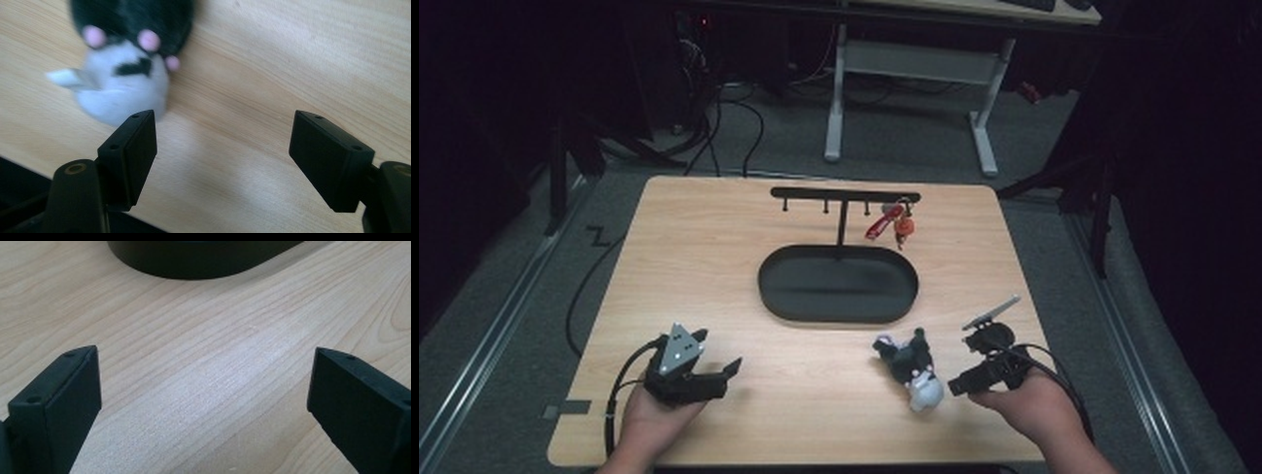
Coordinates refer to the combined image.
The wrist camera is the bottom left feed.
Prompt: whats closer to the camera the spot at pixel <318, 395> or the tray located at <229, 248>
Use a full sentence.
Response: Of the spot at pixel <318, 395> and the tray located at <229, 248>, the one in front from the camera's view is the spot at pixel <318, 395>.

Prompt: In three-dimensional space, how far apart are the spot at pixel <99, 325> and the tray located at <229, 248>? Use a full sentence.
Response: A string stretched from the spot at pixel <99, 325> to the tray located at <229, 248> would measure 3.9 inches.

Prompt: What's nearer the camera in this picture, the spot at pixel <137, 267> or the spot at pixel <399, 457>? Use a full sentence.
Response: Comparing the spot at pixel <137, 267> with the spot at pixel <399, 457>, the nearer to the camera is the spot at pixel <399, 457>.

